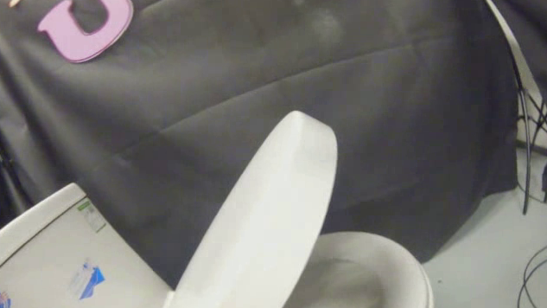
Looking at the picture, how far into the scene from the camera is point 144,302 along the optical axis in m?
0.213

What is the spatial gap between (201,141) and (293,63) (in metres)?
0.155

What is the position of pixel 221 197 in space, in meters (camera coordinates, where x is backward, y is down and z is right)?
(-0.360, 0.064, -0.068)

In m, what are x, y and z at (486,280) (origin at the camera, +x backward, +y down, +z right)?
(-0.278, 0.179, 0.308)

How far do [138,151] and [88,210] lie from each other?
139mm

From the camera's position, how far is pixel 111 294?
0.186 m

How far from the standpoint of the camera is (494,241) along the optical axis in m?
0.342

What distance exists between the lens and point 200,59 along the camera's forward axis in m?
0.329

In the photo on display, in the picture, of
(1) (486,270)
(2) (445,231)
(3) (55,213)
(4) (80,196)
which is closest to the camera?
(3) (55,213)

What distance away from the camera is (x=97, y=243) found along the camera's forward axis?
0.213m

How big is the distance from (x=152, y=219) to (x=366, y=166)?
0.991 ft

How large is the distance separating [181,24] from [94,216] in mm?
283

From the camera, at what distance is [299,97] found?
0.328 m

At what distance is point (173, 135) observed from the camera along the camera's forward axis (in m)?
0.348

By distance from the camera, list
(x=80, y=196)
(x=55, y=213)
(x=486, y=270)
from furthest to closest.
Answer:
(x=486, y=270)
(x=80, y=196)
(x=55, y=213)

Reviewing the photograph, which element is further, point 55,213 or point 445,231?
point 445,231

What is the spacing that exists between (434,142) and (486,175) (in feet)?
0.491

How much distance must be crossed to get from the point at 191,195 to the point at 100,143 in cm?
16.2

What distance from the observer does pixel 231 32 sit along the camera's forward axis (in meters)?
0.320

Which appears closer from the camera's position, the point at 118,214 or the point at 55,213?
the point at 55,213

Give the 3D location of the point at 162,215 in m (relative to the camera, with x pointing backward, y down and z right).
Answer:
(-0.368, 0.093, -0.157)

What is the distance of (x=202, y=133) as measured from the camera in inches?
13.59

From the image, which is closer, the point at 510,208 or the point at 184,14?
the point at 184,14
